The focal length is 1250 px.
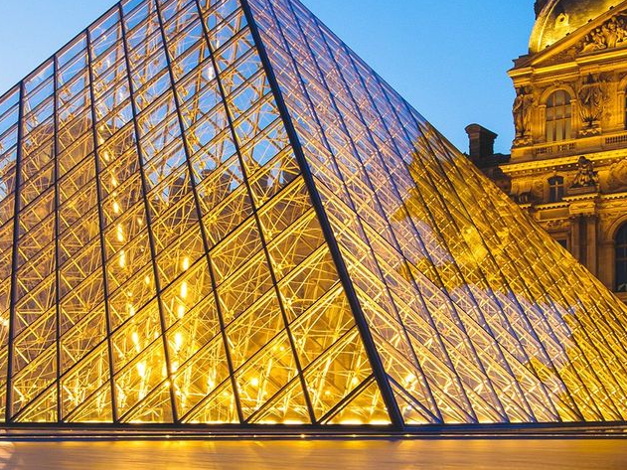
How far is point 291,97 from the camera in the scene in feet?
73.3

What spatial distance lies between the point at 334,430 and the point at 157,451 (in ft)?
16.2

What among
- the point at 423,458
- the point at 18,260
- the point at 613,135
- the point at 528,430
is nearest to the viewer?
the point at 423,458

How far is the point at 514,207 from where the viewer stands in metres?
32.0

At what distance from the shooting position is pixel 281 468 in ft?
27.8

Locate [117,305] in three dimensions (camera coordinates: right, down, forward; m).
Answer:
(-3.13, 1.13, 19.84)

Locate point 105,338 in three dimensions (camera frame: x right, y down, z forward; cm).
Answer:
(-326, 162, 1950)

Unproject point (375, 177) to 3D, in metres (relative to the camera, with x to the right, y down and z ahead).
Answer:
(1.12, -1.06, 23.01)

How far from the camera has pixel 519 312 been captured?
24.0 meters

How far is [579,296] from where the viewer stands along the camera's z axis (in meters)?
29.4

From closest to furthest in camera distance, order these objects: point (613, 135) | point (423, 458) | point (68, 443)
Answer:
1. point (423, 458)
2. point (68, 443)
3. point (613, 135)

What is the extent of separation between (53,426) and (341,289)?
15.3 feet

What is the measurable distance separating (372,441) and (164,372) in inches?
221

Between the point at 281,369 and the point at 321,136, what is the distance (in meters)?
5.91

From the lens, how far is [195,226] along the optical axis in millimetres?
20276

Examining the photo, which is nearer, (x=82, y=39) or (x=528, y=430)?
(x=528, y=430)

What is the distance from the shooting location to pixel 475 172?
103 feet

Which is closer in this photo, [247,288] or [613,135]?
[247,288]

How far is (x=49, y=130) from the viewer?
2560 cm

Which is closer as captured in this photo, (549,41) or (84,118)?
(84,118)

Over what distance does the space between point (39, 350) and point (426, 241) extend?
23.1 feet

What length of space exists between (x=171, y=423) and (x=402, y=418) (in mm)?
3600

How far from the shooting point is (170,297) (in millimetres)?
19214
